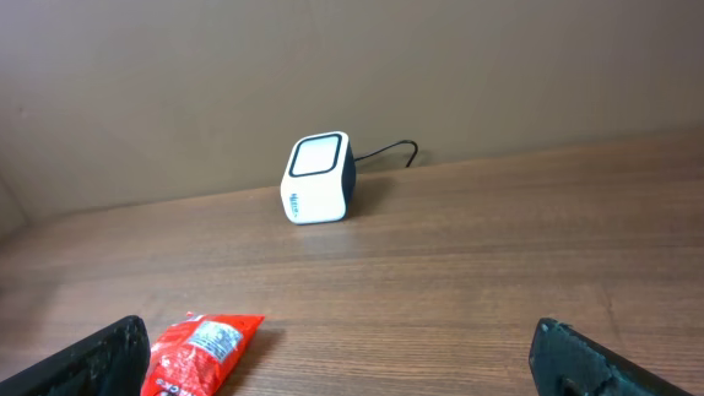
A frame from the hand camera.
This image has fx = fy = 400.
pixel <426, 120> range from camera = 60.0 cm.
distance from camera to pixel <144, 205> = 79.4 cm.
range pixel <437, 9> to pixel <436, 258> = 32.9 cm.
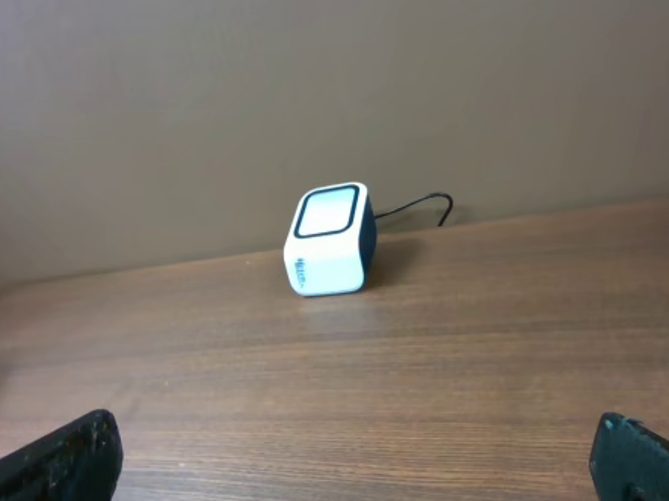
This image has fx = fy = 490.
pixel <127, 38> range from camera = 63.8 cm.
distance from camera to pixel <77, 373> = 55.1 cm.
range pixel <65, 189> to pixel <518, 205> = 68.0 cm.
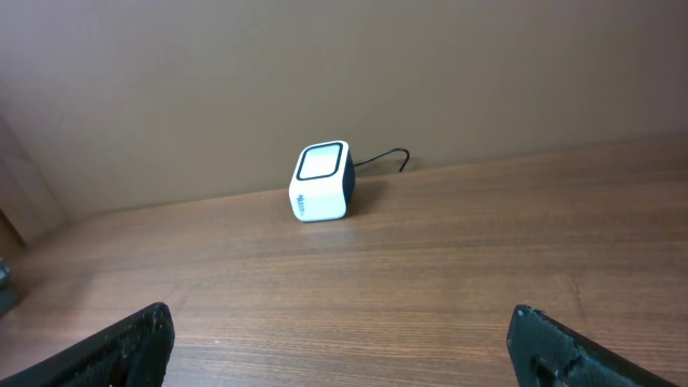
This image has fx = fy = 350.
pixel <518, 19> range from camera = 48.4 cm.
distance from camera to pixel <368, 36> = 54.3 cm.
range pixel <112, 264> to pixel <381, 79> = 56.1 cm.
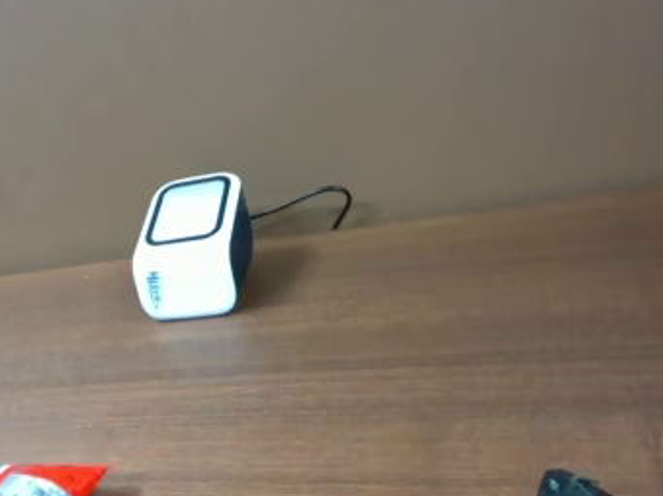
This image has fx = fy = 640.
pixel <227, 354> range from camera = 47.3 cm.
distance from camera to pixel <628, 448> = 33.5 cm.
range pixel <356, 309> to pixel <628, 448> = 21.2 cm.
